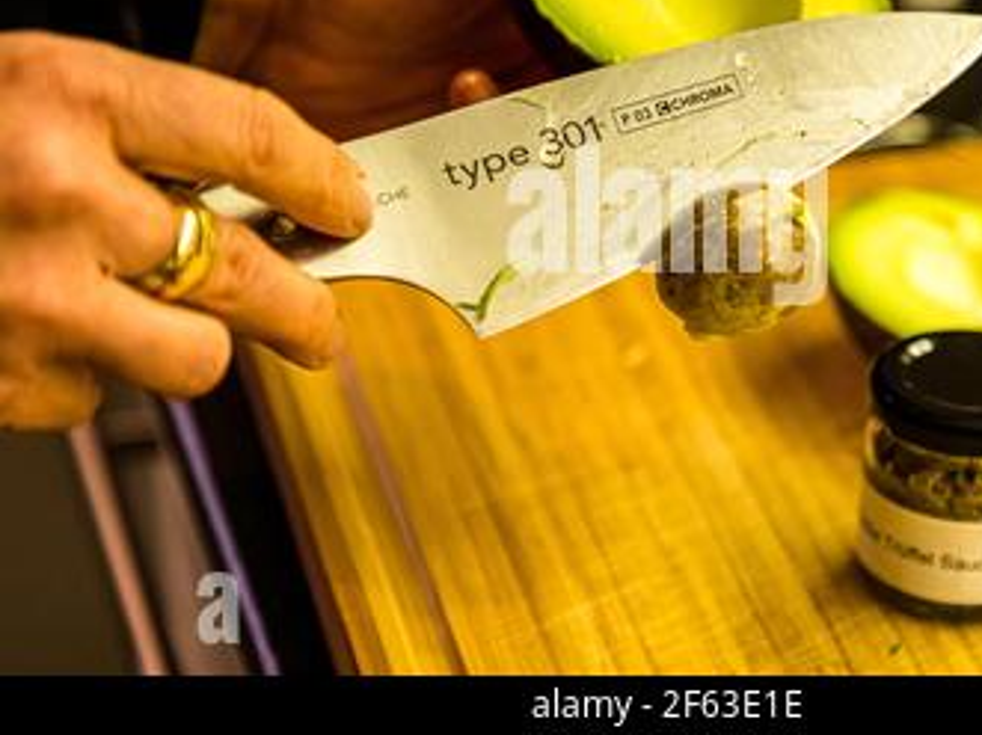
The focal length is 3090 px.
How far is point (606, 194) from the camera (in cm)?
74.0
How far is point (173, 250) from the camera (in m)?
0.705
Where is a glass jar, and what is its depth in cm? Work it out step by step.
Position in the image: (962, 472)
Edge pixels: (950, 614), (977, 333)
Span in pixels = sqrt((977 - 950)^2 + (614 - 333)^2) = 282 px
True span: about 7.0 cm
Depth = focal length * true span / span in pixels = 3090 * 7.0 / 282 = 76.7 cm
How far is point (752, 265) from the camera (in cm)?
73.5
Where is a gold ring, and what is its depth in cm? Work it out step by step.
Position in the image: (185, 253)
Edge pixels: (164, 297), (203, 203)
Span in pixels = sqrt((203 - 164)^2 + (297 - 203)^2) = 102 px
True span: about 2.4 cm
Depth = focal length * true span / span in pixels = 3090 * 2.4 / 102 = 72.7 cm
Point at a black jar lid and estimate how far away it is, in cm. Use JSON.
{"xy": [971, 392], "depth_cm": 76.4}
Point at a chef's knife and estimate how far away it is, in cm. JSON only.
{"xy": [621, 158], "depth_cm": 74.0}
